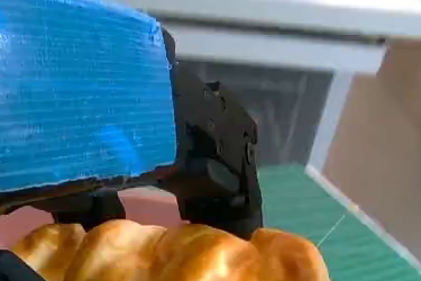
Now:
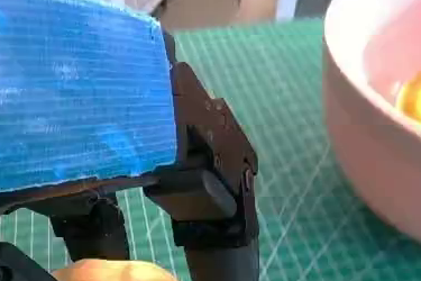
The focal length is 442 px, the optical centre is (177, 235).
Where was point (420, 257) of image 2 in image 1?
out of view
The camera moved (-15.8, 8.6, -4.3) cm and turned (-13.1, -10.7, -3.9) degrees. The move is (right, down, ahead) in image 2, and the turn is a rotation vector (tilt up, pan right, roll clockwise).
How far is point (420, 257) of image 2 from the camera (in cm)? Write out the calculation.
In image 1: out of view, so can't triangulate
Depth by eye ≈ 24.4 cm
